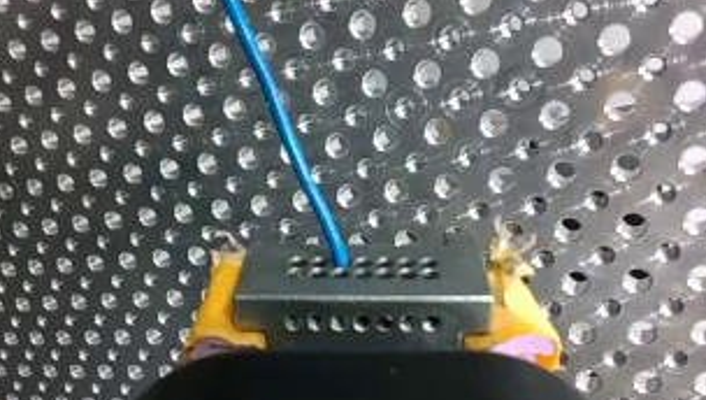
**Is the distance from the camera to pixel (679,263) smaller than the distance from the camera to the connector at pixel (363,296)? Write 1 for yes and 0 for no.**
0

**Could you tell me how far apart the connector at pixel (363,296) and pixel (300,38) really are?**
0.160 metres.

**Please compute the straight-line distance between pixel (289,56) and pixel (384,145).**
0.048 metres.

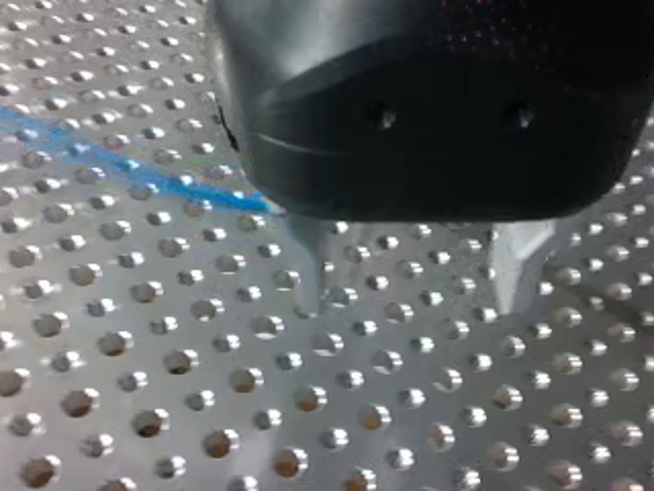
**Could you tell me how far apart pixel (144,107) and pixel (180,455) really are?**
0.147 metres.

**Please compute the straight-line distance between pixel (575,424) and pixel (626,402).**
0.022 metres.

